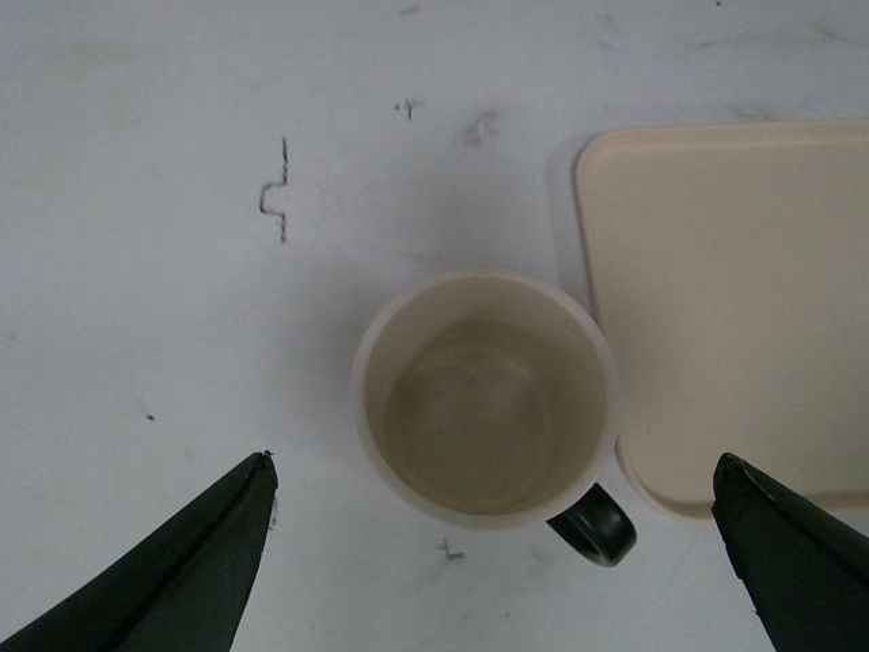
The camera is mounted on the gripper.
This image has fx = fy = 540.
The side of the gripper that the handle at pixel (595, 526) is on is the right.
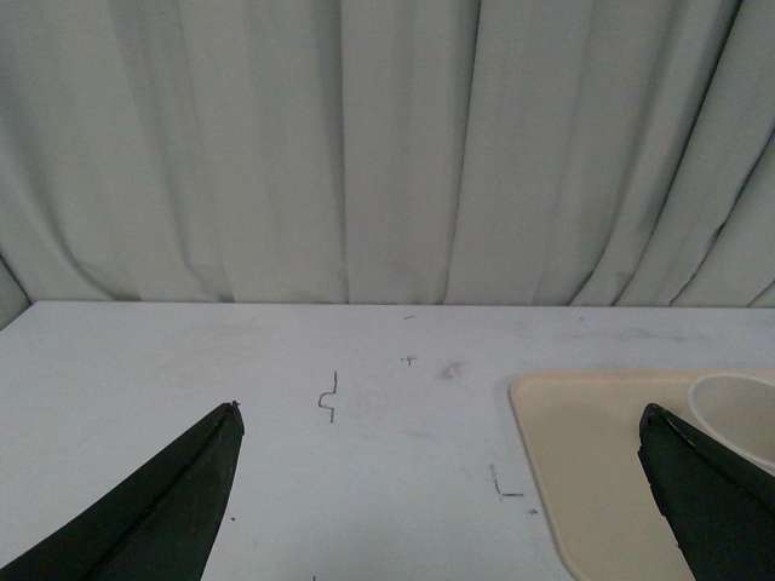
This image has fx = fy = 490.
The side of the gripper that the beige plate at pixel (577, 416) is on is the right.
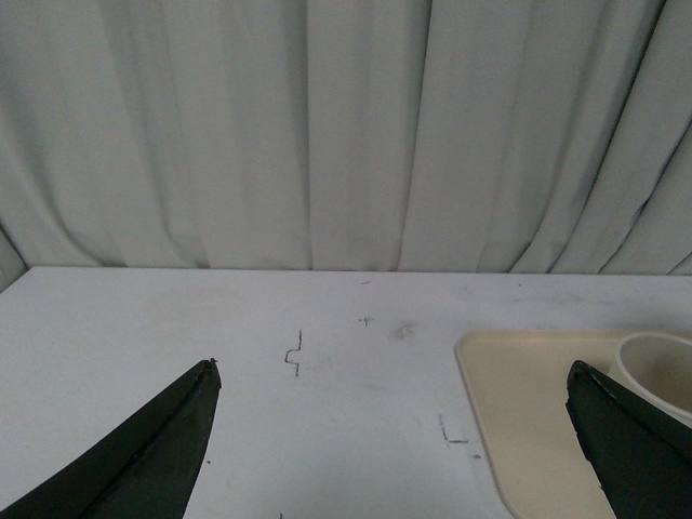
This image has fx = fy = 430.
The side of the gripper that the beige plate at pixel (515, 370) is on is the right.
